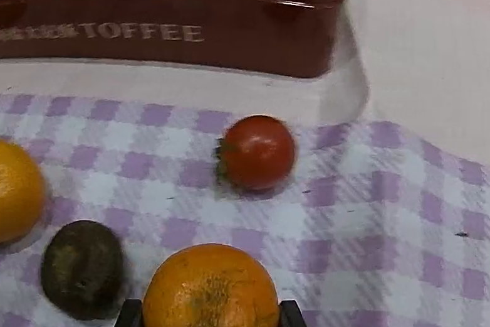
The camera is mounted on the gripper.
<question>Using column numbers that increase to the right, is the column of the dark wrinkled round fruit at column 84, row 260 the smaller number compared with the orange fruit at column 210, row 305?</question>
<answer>Yes.</answer>
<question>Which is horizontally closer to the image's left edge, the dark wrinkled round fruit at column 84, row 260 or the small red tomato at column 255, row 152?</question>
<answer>The dark wrinkled round fruit.</answer>
